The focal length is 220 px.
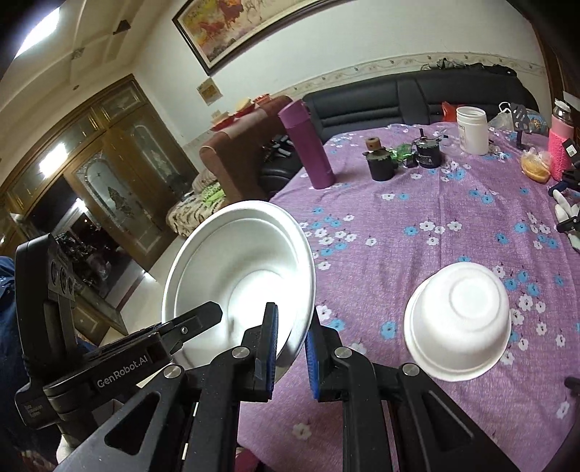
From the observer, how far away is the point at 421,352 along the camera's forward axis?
7.71 inches

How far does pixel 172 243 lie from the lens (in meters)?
2.934

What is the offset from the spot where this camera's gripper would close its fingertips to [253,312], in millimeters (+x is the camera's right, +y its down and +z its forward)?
(-26, 10, 34)

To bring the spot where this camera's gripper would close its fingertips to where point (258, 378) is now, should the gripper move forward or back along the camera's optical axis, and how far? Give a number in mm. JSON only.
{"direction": "back", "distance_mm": 60}

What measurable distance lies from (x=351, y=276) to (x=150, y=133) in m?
3.516

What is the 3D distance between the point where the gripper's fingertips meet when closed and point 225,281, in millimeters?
73

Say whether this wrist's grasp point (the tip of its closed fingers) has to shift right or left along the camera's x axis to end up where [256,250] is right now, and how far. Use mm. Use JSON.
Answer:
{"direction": "left", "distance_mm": 24}

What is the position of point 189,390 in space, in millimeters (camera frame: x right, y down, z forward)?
(-34, 49, 62)

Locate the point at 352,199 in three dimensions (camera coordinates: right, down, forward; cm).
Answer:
(13.9, -10.9, 44.7)

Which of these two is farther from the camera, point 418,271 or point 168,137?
point 168,137

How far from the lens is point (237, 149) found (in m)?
1.371

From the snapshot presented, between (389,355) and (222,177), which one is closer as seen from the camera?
(389,355)

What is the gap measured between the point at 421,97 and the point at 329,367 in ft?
5.205

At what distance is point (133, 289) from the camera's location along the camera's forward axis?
2639mm

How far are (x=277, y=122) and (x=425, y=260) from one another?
5.612 ft

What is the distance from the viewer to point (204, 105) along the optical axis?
2.202 m

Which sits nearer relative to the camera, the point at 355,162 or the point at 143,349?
the point at 143,349

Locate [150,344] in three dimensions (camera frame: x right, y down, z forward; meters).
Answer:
(-0.072, 0.049, 0.094)

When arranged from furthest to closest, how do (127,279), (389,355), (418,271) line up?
(127,279) → (418,271) → (389,355)

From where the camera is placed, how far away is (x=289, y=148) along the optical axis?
1.533 m

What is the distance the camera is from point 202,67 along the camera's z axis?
170.5cm

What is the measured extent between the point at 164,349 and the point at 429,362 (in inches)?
9.87

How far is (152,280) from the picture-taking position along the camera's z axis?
248.4 centimetres

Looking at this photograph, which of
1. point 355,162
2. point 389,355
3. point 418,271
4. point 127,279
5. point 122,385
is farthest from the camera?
point 127,279

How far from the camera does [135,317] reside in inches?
83.08

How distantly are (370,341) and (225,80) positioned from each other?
101.61 inches

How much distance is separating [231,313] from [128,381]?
107mm
